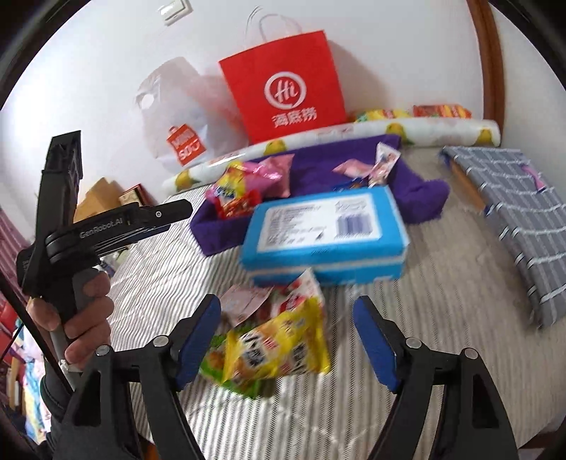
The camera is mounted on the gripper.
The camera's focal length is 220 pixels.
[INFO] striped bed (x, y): (466, 300)
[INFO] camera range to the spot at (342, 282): 210 millimetres
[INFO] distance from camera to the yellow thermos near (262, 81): Yellow thermos not found
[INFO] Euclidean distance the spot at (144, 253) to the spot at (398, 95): 711 millimetres
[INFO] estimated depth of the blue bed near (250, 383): Not found
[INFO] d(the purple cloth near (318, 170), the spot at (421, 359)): 369 millimetres
